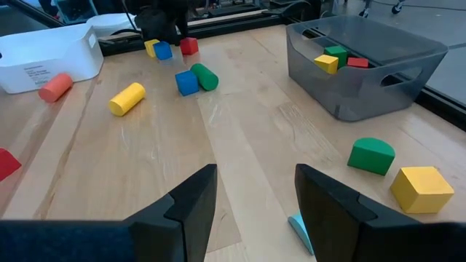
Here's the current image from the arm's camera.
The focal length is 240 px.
If the yellow cube at x=423, y=192 stays put and the green cylinder at x=207, y=78 is nudged sideways toward it, is the green cylinder at x=207, y=78 nudged right or left? Return JSON.
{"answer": "right"}
If this photo were printed and then turned round through a half circle, which side would the green block at x=373, y=153 be on, left or right? Return JSON.
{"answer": "left"}
Suppose the green cylinder at x=207, y=78 got nudged directly away from the green block at x=373, y=153. Would it move to the left or right in the image? Return JSON.
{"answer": "left"}
If a fog effect that thickens with distance were added to this image, which of the green cylinder at x=207, y=78 or the green block at x=373, y=153 would look more washed out? Return JSON.
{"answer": "the green cylinder"}
Suppose I flip the picture like a mirror. Where does the blue cube at x=186, y=78 land relative to the yellow cube at x=423, y=192: right or left? Return JSON.
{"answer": "right"}
If the blue cube at x=186, y=78 and the green block at x=373, y=153 were slid sideways until both sat on one line of sight from the camera, which would block the view of the other, the green block at x=373, y=153 or the blue cube at x=186, y=78? Return JSON.
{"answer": "the green block"}
